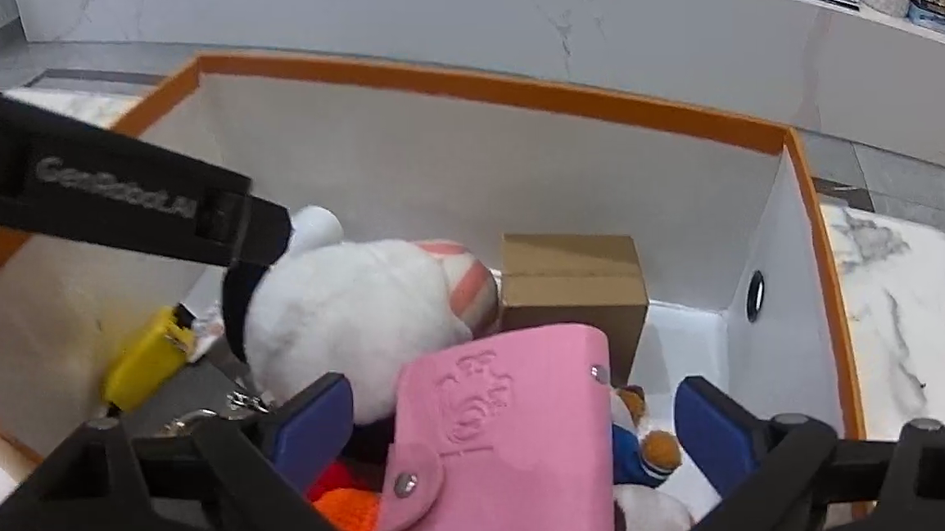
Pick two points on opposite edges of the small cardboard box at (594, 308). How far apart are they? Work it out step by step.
Real size ≈ 5.7 cm
Edges: (503, 307), (647, 309)
Size in the image = √((647 - 503)² + (309 - 307)²) = 144 px
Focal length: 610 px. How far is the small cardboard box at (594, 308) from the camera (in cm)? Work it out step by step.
Depth = focal length × real size / size in the image = 610 × 5.7 / 144 = 24.1 cm
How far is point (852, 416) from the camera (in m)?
0.134
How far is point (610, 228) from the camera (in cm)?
28.3
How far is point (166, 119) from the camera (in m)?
0.264
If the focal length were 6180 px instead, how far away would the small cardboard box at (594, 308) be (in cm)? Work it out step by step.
Depth = focal length × real size / size in the image = 6180 × 5.7 / 144 = 244.6 cm
